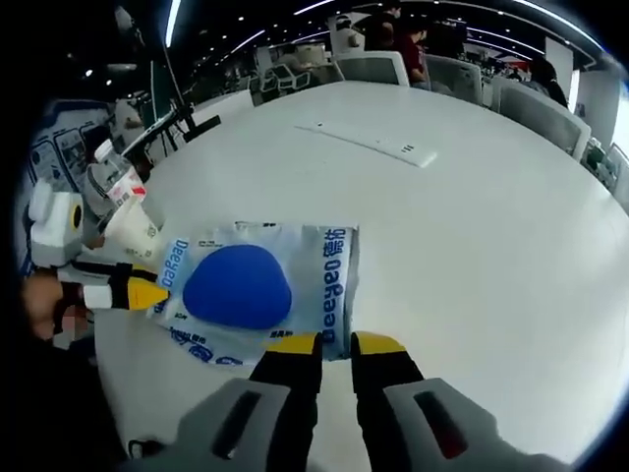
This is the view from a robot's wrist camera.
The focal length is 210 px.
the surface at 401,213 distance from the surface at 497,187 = 7.0 inches
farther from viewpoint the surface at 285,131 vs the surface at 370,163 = The surface at 285,131
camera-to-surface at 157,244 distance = 8.3 inches
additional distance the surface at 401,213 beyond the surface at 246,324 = 2.7 inches
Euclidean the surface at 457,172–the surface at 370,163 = 5.2 inches
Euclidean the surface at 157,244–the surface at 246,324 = 7.5 inches
